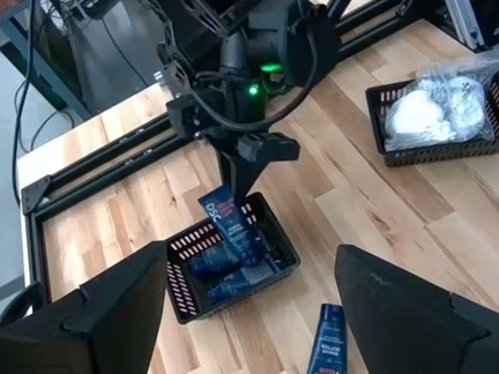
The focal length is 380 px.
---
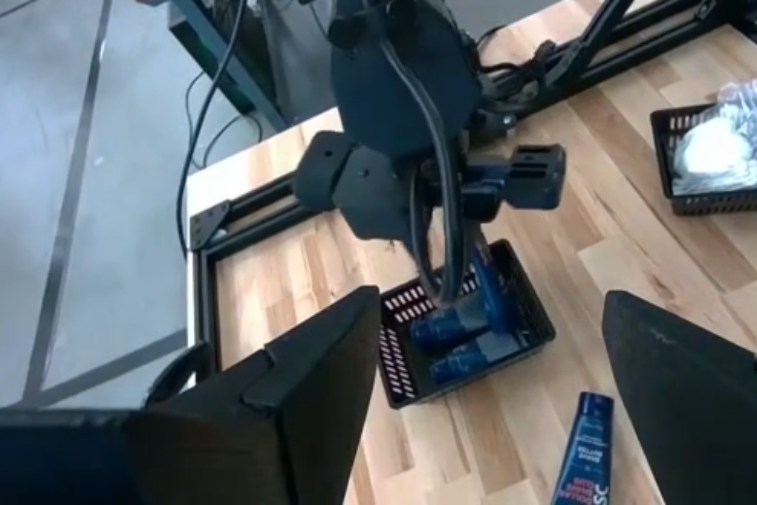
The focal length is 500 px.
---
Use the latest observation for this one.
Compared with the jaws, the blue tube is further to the right in the image.
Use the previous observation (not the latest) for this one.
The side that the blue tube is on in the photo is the right.
